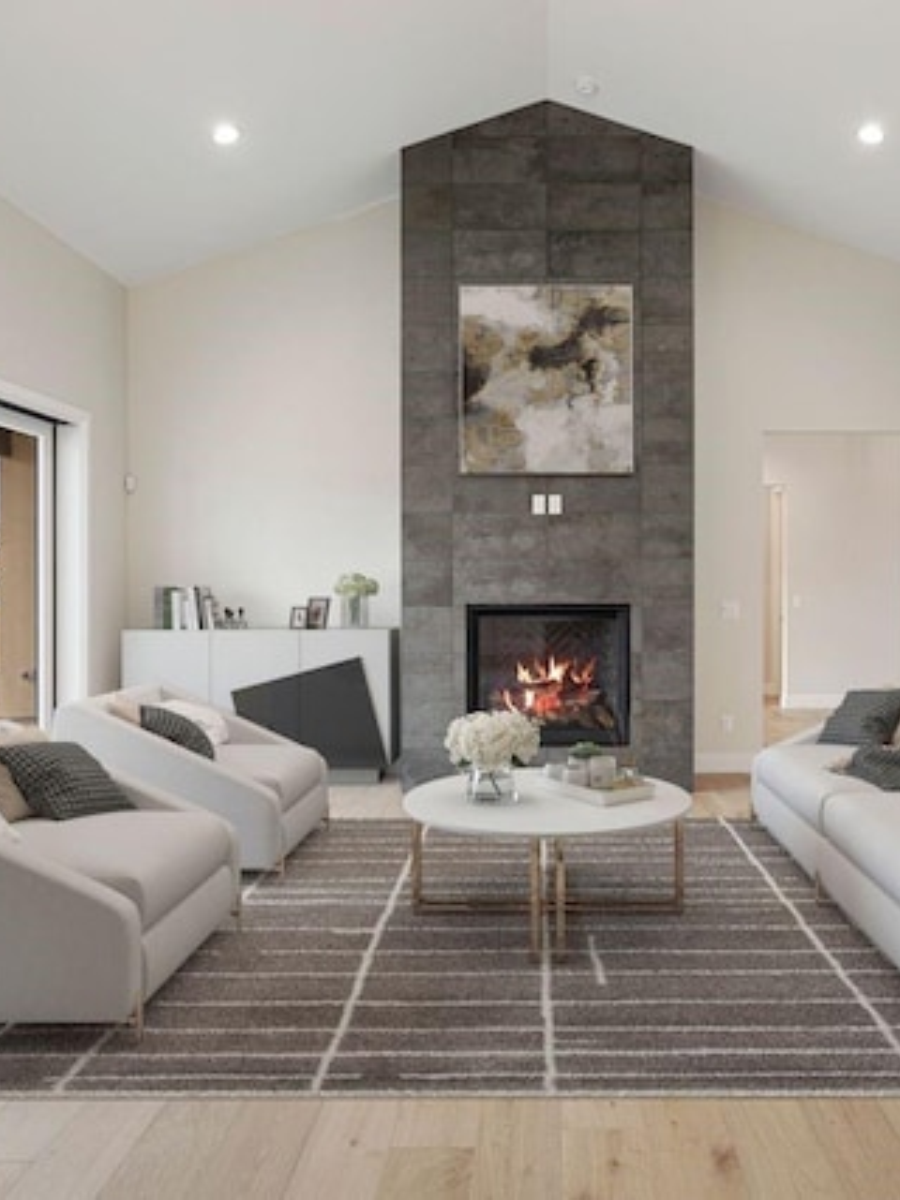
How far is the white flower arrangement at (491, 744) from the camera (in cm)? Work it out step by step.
Edge pixels: (442, 742), (540, 737)
Physical size ~ 35.3 cm
Apparent size = sqrt((540 - 442)**2 + (742 - 737)**2) = 98 px
Focal length ~ 1100 px
Distance = focal length * physical size / apparent size = 1100 * 35.3 / 98 = 396.2 cm
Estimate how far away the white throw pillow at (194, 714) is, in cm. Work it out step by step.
Edge pixels: (165, 700), (225, 743)
Physical size ~ 34.7 cm
Apparent size = sqrt((225 - 165)**2 + (743 - 700)**2) = 74 px
Distance = focal length * physical size / apparent size = 1100 * 34.7 / 74 = 515.8 cm
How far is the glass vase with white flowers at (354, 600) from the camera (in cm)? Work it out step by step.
Edge pixels: (357, 571), (357, 627)
Physical size ~ 34.8 cm
Apparent size = 627 - 571 = 56 px
Distance = focal length * physical size / apparent size = 1100 * 34.8 / 56 = 683.6 cm
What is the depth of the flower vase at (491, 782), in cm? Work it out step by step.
Edge pixels: (466, 786), (517, 786)
Physical size ~ 19.1 cm
Apparent size = 517 - 466 = 51 px
Distance = focal length * physical size / apparent size = 1100 * 19.1 / 51 = 412.0 cm
